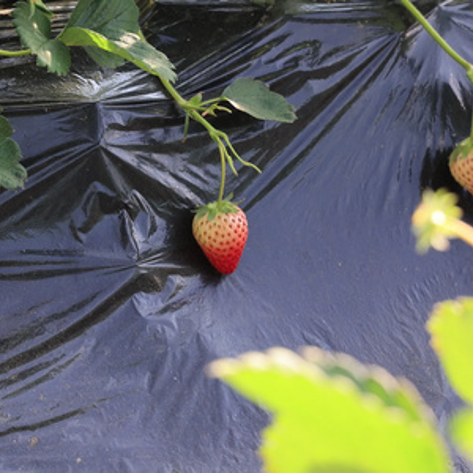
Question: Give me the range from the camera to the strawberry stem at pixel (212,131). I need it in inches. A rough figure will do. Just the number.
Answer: 25

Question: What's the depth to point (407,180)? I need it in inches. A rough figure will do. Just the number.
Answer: 28

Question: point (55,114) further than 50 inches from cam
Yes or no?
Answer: No

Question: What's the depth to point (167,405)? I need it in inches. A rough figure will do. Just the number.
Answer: 23

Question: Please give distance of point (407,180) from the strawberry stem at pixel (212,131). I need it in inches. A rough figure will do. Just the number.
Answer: 5

